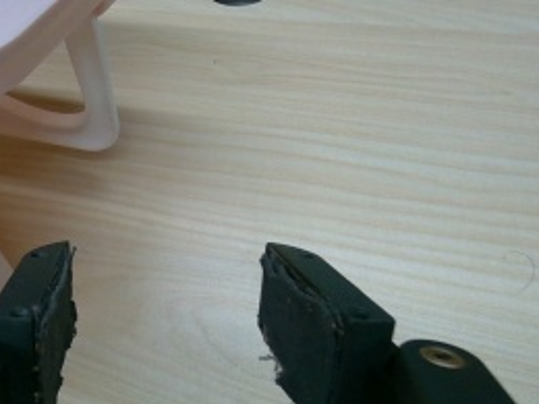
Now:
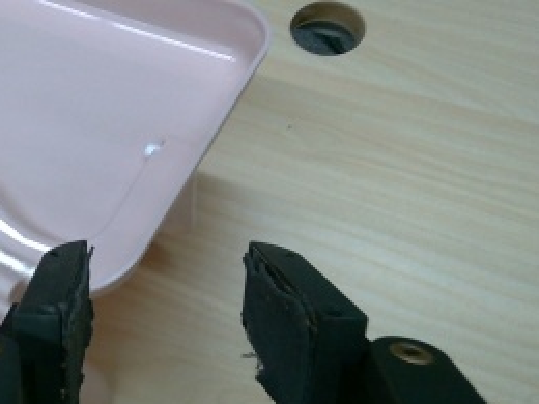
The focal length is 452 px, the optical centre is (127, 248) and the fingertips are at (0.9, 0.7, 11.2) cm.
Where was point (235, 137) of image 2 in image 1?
[162, 77]
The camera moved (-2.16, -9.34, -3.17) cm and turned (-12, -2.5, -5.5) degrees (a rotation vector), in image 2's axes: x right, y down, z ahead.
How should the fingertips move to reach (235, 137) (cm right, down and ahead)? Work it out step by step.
In image 1: (162, 77)
Lens distortion: small
With the camera's turn undone = (162, 77) rotated by (12, 2.5, 5.5) degrees = (210, -38)
Parallax in y = -38 - 137 = -175 px
Pixels from centre = -38 - 248 = -286 px
Depth = (focal length * move down - pixels from centre * move ahead) / parallax = (452 * (-9.34) - (-286) * (-3.17)) / (-175) = (-4221.68 - 906.62) / (-175) = -5128.3 / (-175) = 29.3 cm
Right of the camera = (x - centre x) * depth / focal length = (235 - 127) * 29.3 / 452 = 7.0 cm
Down from the camera = (y - centre y) * depth / focal length = (137 - 248) * 29.3 / 452 = -7.2 cm
Offset = (right, down, depth) - fingertips = (7.0, -7.2, 29.3) - (0.9, 0.7, 11.2) = (6.1, -7.9, 18.1) cm
Between the fingers? no
